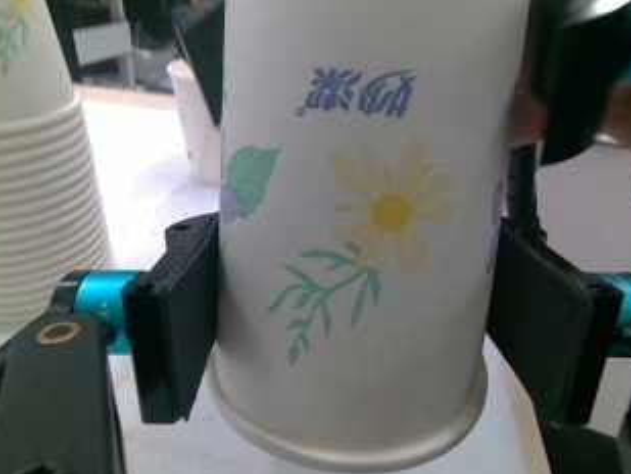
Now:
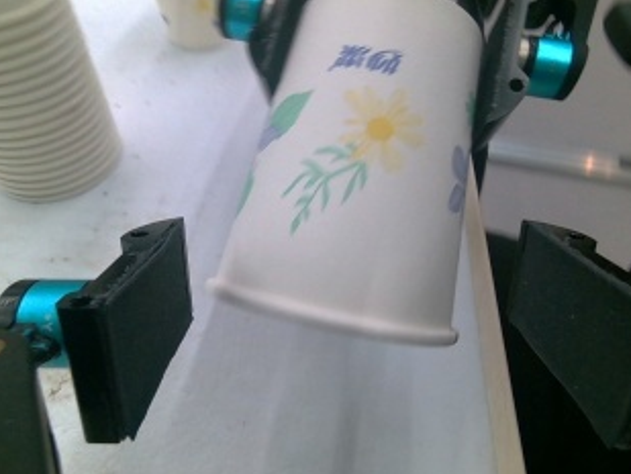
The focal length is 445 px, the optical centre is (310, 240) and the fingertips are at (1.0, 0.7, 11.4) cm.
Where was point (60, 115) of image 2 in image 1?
[48, 232]
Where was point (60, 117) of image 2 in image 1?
[47, 234]
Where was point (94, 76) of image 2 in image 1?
[96, 196]
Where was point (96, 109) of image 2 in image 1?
[91, 230]
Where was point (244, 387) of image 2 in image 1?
out of view
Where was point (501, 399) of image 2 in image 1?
out of view
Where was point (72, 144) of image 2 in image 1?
[56, 265]
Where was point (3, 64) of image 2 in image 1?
out of view
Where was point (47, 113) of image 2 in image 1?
[34, 229]
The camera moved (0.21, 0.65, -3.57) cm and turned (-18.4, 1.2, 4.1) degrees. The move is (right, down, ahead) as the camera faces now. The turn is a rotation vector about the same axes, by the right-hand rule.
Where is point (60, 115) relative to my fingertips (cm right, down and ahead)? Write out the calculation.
In image 1: (48, 232)
Lens distortion: small
Without the rotation = (48, 232) rotated by (18.4, -1.2, -4.1) degrees = (16, 103)
Shift in x = 16 − 60 = -44 px
Pixels from centre = 16 − 310 = -294 px
Depth = (focal length × move right − pixels from centre × move ahead) ÷ shift = (445 × 0.21 − (-294) × (-3.57)) ÷ (-44) = (93.45 − 1049.58) ÷ (-44) = -956.13 ÷ (-44) = 21.7 cm
Right of the camera ≈ -12.3 cm
Down from the camera ≈ -6.2 cm
Offset = (right, down, depth) − fingertips = (-12.3, -6.2, 21.7) − (1.0, 0.7, 11.4) = (-13.3, -6.9, 10.3) cm
Is that point where the fingertips would close? no
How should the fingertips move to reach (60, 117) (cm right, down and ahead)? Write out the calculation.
In image 1: (47, 234)
Lens distortion: small
Without the rotation = (47, 234) rotated by (18.4, -1.2, -4.1) degrees = (15, 105)
Shift in x = 15 − 60 = -45 px
Pixels from centre = 15 − 310 = -295 px
Depth = (focal length × move right − pixels from centre × move ahead) ÷ shift = (445 × 0.21 − (-295) × (-3.57)) ÷ (-45) = (93.45 − 1053.15) ÷ (-45) = -959.7 ÷ (-45) = 21.3 cm
Right of the camera ≈ -12.2 cm
Down from the camera ≈ -5.9 cm
Offset = (right, down, depth) − fingertips = (-12.2, -5.9, 21.3) − (1.0, 0.7, 11.4) = (-13.2, -6.6, 9.9) cm
Is that point where the fingertips would close? no
